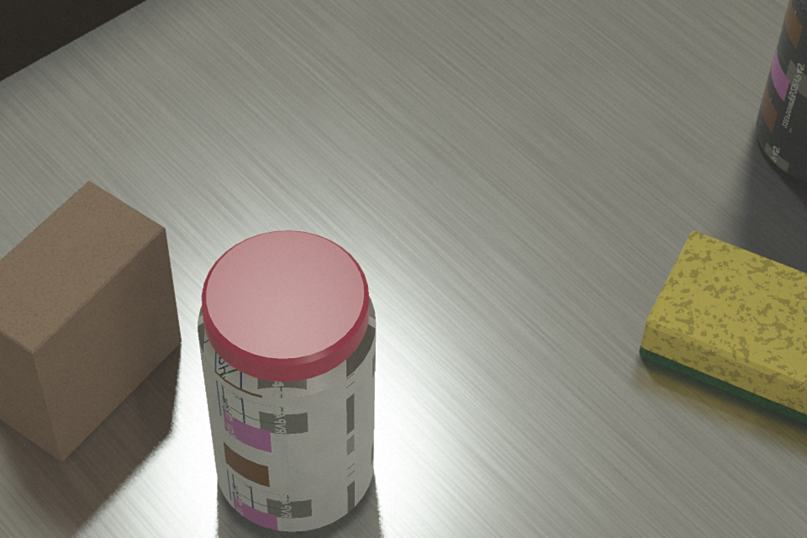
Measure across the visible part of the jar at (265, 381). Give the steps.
Actual span ≈ 6.9 cm
Opposite edges: (204, 381), (375, 381)
Span in pixels = 375 − 204 = 171 px
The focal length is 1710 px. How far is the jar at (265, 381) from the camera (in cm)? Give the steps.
Distance from the camera = focal length × actual span / span in pixels = 1710 × 6.9 / 171 = 69.0 cm
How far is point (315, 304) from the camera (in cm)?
66.5
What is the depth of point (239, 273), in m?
0.673
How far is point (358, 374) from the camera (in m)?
0.677
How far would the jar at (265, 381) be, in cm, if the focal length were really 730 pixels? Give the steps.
Distance from the camera = focal length × actual span / span in pixels = 730 × 6.9 / 171 = 29.5 cm
